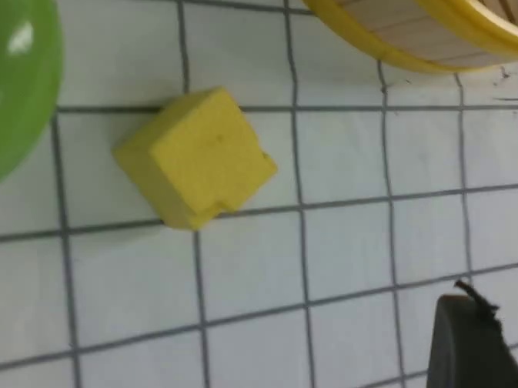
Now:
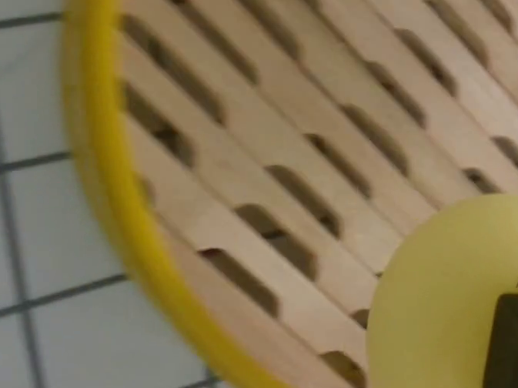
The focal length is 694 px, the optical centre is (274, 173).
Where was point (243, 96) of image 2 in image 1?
out of view
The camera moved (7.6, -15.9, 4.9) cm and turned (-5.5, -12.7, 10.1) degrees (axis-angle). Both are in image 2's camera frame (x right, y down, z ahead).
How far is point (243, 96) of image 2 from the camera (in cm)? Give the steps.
Match in image 1: out of view, so can't triangulate
Estimated depth ~ 19.9 cm
